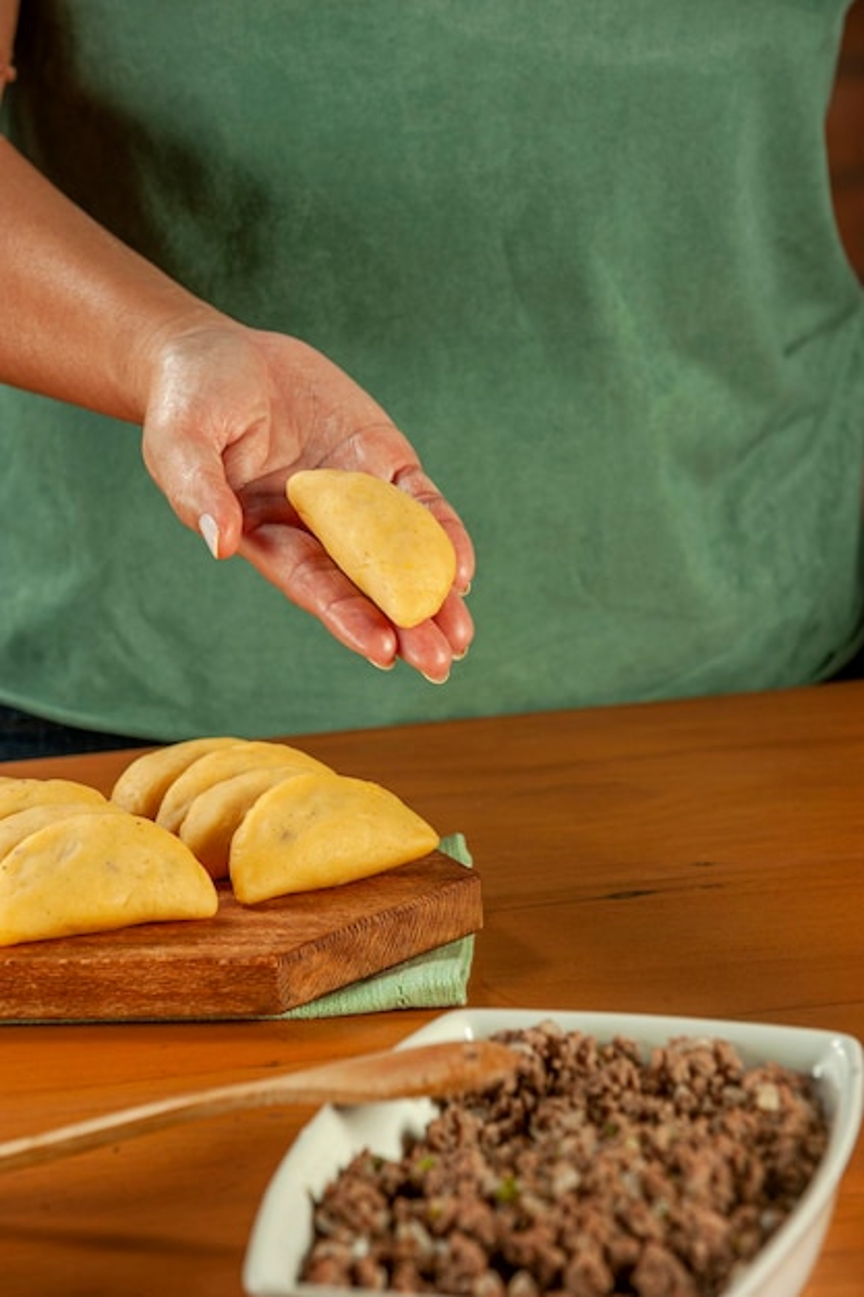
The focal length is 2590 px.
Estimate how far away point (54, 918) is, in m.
1.109
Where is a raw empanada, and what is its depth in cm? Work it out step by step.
Location: (322, 836)
Edge pixels: (231, 854), (419, 817)
Size in pixels = √((419 − 231)² + (854 − 817)²) = 192 px
Physical size ≈ 8.5 cm
Depth = focal length × physical size ÷ size in pixels = 2590 × 8.5 ÷ 192 = 114.7 cm
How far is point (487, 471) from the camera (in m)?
1.573
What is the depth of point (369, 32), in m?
1.500
